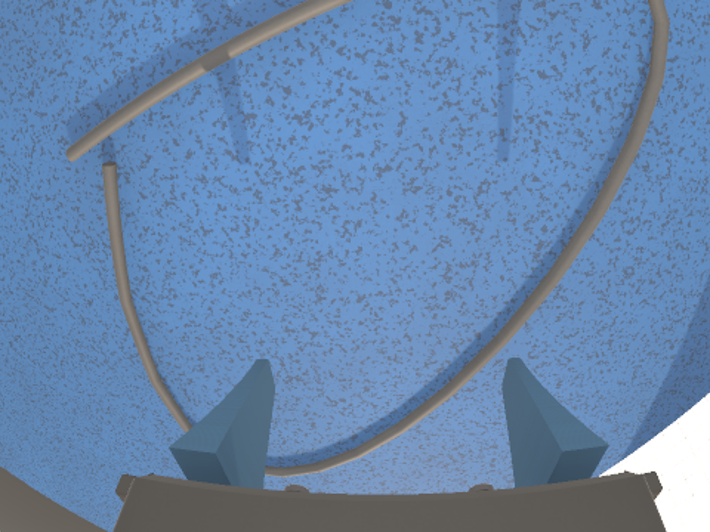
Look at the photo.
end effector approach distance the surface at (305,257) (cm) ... 2.9
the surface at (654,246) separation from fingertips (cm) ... 10.0
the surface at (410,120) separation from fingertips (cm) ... 7.0
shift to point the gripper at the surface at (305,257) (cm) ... 2.6 left / 2.2 up
